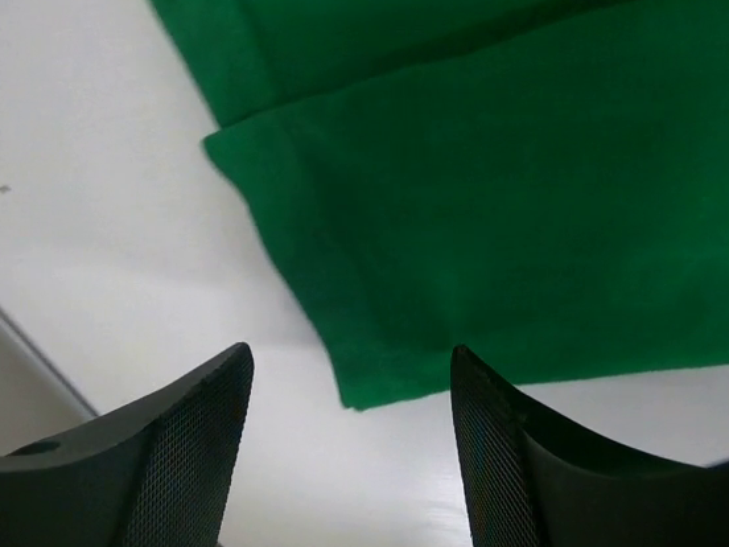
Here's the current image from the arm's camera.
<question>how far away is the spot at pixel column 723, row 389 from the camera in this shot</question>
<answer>153 millimetres</answer>
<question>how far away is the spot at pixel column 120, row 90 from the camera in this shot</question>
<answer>131 millimetres</answer>
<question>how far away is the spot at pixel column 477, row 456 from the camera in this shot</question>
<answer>103 millimetres</answer>
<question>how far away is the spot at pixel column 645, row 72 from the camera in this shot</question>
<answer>103 millimetres</answer>
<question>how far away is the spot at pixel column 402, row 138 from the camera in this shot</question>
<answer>122 millimetres</answer>
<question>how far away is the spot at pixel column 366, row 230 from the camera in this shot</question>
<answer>141 millimetres</answer>
